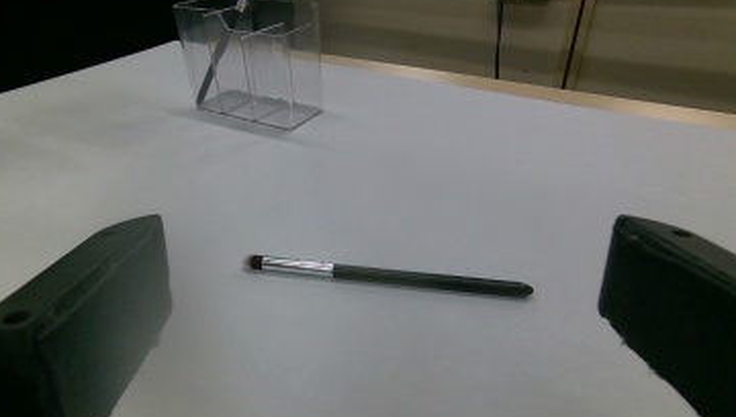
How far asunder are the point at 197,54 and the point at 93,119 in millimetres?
131

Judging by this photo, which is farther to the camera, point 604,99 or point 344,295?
point 604,99

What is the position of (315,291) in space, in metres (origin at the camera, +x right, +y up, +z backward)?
(-0.028, -0.044, -0.234)

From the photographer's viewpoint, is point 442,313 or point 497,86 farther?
point 497,86

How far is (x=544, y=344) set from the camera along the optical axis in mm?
206

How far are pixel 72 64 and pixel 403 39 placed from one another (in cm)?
112.1

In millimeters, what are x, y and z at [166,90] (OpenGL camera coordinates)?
(-231, 135, -492)

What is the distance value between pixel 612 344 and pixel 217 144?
0.317 metres

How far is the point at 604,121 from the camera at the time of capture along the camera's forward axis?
1.320ft

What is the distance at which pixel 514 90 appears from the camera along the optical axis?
528 millimetres

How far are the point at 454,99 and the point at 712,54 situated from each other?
1205 millimetres

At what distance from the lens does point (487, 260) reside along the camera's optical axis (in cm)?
25.3

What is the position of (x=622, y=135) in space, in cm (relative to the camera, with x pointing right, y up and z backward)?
(21.1, 6.0, -37.9)

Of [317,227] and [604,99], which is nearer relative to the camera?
[317,227]

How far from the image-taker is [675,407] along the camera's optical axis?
7.15 inches

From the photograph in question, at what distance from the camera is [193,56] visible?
0.406 meters

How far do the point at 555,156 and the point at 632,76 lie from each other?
1.255 m

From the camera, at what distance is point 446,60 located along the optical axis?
157.5cm

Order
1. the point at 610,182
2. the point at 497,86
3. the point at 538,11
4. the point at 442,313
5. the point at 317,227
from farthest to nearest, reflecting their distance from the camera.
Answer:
the point at 538,11 → the point at 497,86 → the point at 610,182 → the point at 317,227 → the point at 442,313

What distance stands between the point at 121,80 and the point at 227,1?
0.654ft

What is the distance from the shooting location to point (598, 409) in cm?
18.1

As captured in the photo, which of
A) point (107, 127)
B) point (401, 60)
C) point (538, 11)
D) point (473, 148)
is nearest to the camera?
point (473, 148)

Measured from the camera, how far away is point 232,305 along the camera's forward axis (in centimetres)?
22.6
